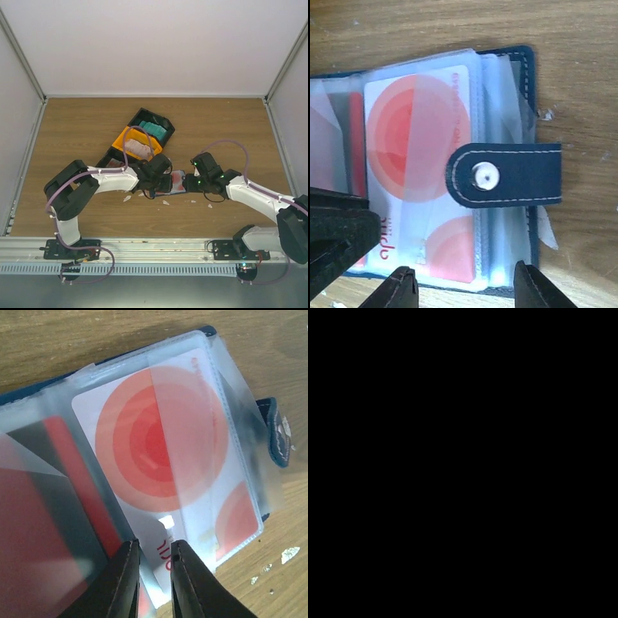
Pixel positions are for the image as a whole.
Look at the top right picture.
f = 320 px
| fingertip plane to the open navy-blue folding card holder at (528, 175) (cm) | 3 |
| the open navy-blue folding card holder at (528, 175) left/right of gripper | right |
